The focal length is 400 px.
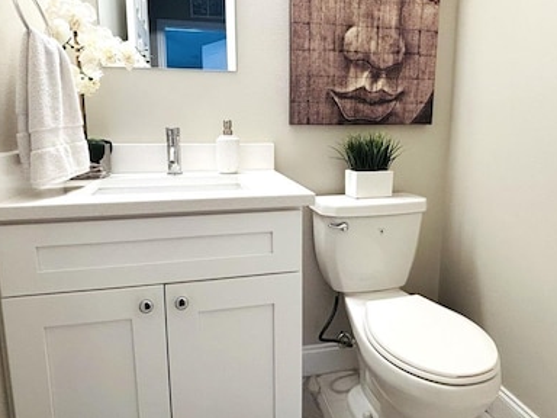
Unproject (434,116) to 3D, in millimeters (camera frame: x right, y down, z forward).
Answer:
(656, -390, 1629)

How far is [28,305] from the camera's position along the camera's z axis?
35.9 inches

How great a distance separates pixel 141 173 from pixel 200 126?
27 cm

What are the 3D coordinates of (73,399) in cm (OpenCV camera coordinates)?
(-49, 45, 98)

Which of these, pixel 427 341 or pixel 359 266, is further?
pixel 359 266

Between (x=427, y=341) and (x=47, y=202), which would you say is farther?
(x=427, y=341)

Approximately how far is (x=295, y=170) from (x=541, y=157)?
2.71 feet

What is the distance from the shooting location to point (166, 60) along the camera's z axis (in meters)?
1.37

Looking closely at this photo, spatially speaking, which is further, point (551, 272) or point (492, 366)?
point (551, 272)

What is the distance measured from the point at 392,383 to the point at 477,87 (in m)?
1.10

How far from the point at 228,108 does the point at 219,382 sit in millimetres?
908

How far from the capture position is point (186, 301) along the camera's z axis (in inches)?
39.0

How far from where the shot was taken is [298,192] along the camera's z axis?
102 centimetres

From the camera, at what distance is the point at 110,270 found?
944 mm

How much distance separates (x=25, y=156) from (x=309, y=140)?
0.94 metres

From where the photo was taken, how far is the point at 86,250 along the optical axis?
0.92 meters

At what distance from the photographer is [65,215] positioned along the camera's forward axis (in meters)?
0.88

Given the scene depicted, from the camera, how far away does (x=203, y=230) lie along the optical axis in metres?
0.98

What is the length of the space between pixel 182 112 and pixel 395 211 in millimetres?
835

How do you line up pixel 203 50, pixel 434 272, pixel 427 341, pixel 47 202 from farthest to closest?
pixel 434 272, pixel 203 50, pixel 427 341, pixel 47 202

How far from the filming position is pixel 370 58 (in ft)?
4.88

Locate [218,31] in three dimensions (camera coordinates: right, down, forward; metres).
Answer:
(-0.21, -0.64, 1.38)

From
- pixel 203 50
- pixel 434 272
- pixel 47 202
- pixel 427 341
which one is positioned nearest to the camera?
pixel 47 202
